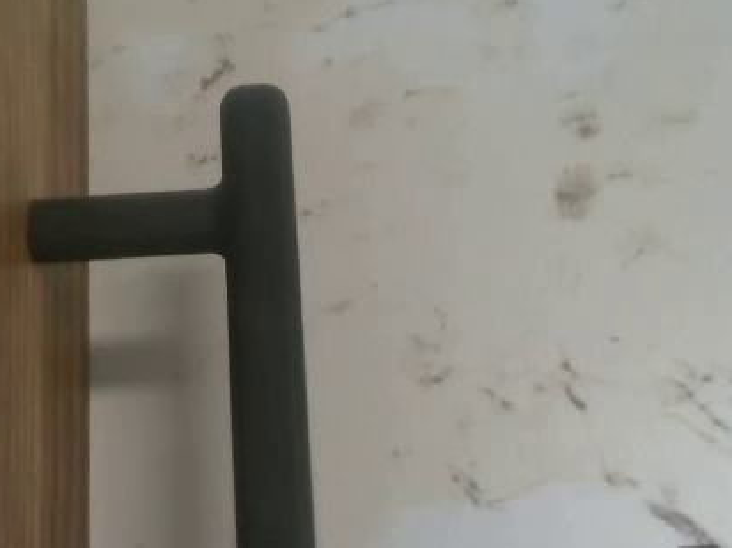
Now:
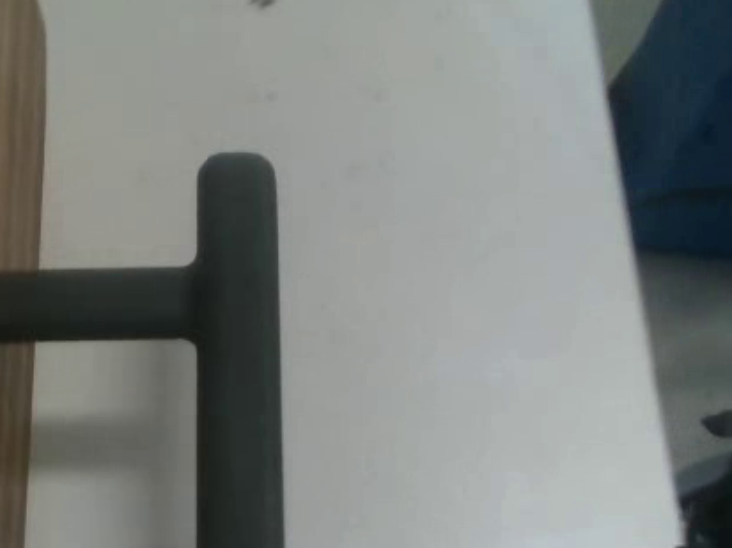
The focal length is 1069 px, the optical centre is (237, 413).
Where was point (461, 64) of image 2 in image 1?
out of view
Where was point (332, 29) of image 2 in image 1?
out of view
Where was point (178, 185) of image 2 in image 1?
out of view
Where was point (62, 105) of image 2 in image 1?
out of view
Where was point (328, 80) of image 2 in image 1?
out of view
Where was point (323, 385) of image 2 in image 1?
out of view
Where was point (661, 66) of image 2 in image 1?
out of view
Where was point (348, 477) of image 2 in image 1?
out of view
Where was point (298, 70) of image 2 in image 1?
out of view
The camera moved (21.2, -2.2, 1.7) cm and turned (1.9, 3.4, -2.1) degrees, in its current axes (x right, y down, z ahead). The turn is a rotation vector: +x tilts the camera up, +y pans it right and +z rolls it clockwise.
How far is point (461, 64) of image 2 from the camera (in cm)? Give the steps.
Match in image 1: out of view, so can't triangulate
Depth ~ 28.8 cm
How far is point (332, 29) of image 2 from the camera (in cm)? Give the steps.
Match in image 1: out of view, so can't triangulate
Depth ~ 29.3 cm
